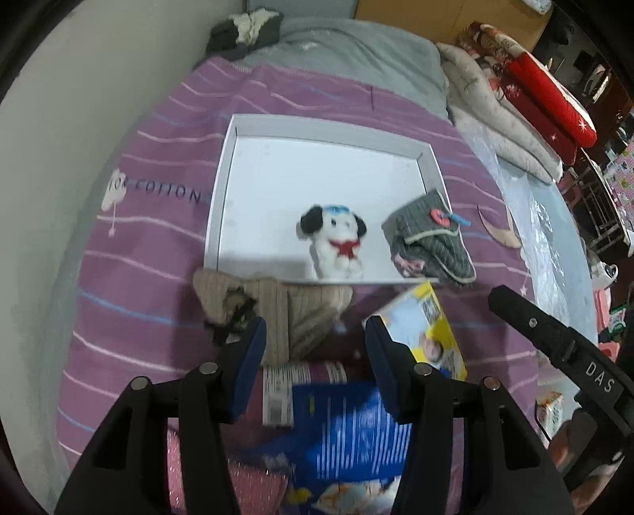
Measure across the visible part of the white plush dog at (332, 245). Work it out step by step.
Actual size ≈ 7.0 cm
Edge pixels: (332, 279), (333, 205)
Size in the image = √((333 - 332)² + (279 - 205)²) = 74 px
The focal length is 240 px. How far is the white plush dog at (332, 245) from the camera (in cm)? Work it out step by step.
Distance = focal length × actual size / size in the image = 240 × 7.0 / 74 = 22.7 cm
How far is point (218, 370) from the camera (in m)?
0.074
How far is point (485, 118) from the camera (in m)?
0.493
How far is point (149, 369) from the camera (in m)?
0.150
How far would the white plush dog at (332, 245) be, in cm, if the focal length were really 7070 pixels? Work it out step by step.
Distance = focal length × actual size / size in the image = 7070 × 7.0 / 74 = 668.8 cm
